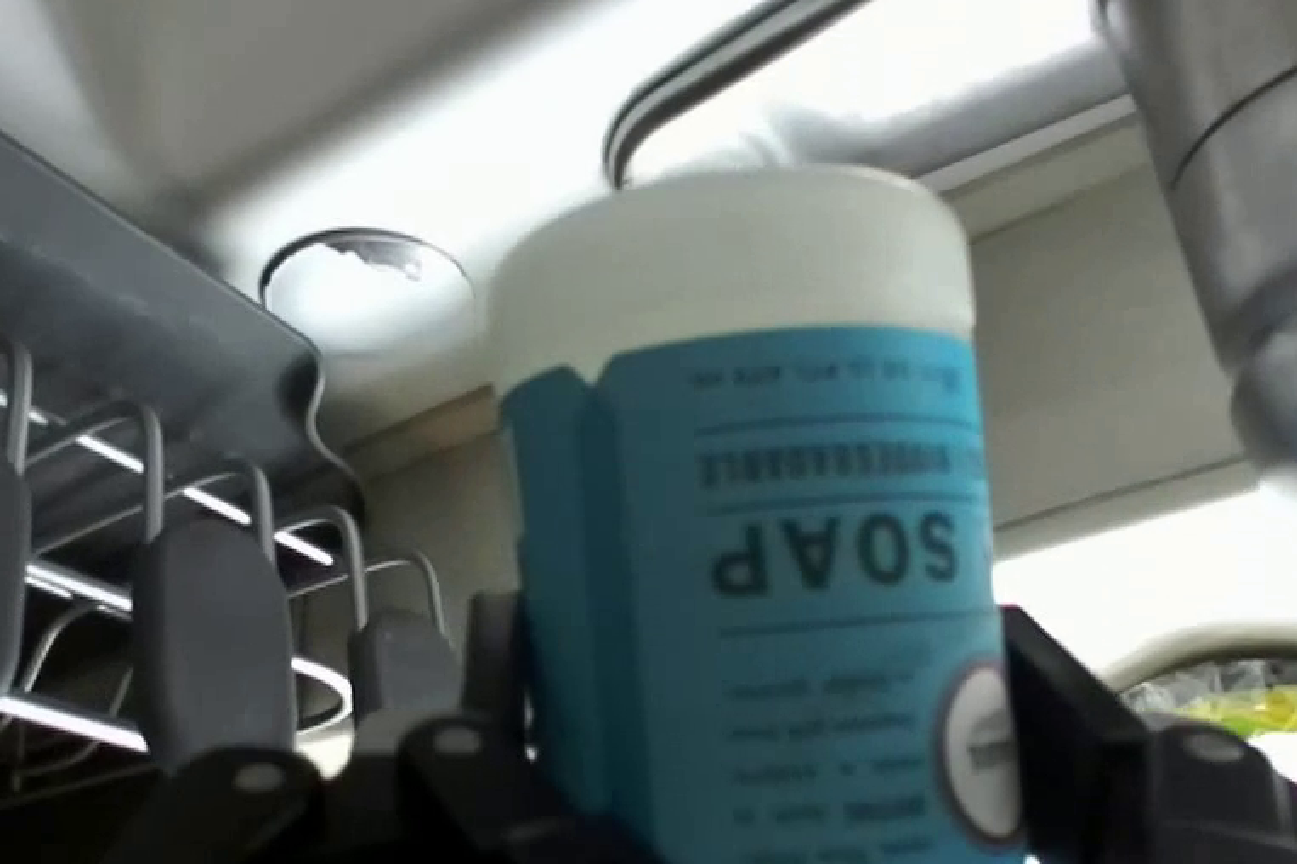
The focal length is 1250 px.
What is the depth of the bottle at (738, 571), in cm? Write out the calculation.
Real size ≈ 5.4 cm
Endpoints: (524, 591), (991, 548)
Size in the image = √((991 - 524)² + (591 - 548)²) = 469 px
Depth = focal length × real size / size in the image = 1250 × 5.4 / 469 = 14.4 cm
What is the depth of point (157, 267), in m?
0.27
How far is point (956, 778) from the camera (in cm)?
13.1
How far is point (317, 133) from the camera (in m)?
0.26
